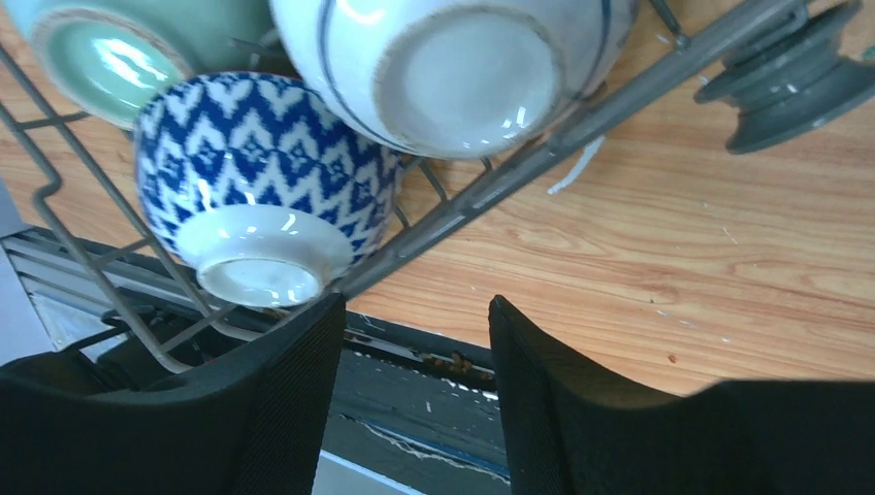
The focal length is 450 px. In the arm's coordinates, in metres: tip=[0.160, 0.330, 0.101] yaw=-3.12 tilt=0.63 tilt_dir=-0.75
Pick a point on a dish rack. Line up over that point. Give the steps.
Dish rack: at (603, 110)
Where the gripper would land: (502, 218)
Offset right in the picture ≈ 0.050 m
Offset up in the picture ≈ 0.067 m
Picture right, in the arm's axes = (cos(yaw), sin(yaw)) = (cos(-3.12), sin(-3.12)) = (-1.000, -0.022)
Picture up, in the arm's axes = (-sin(yaw), cos(yaw)) = (0.022, -1.000)
Move = offset right × picture right + offset up × picture up = 0.050 × (-1.000, -0.022) + 0.067 × (0.022, -1.000) = (-0.049, -0.068) m
Goal = tip + move = (0.160, 0.330) + (-0.049, -0.068) = (0.111, 0.262) m
Distance to move = √((-0.049)² + (-0.068)²) = 0.084 m
Already lined up (within 0.02 m)? 0.084 ≥ 0.02, so no
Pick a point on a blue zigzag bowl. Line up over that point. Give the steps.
Blue zigzag bowl: at (268, 186)
Where the gripper would land: (502, 218)
Offset right in the picture ≈ -0.056 m
Offset up in the picture ≈ 0.034 m
Picture right, in the arm's axes = (cos(yaw), sin(yaw)) = (cos(-3.12), sin(-3.12)) = (-1.000, -0.022)
Picture up, in the arm's axes = (-sin(yaw), cos(yaw)) = (0.022, -1.000)
Move = offset right × picture right + offset up × picture up = -0.056 × (-1.000, -0.022) + 0.034 × (0.022, -1.000) = (0.057, -0.033) m
Goal = tip + move = (0.160, 0.330) + (0.057, -0.033) = (0.217, 0.297) m
Distance to move = √(0.057² + (-0.033)²) = 0.066 m
Already lined up (within 0.02 m)? 0.066 ≥ 0.02, so no
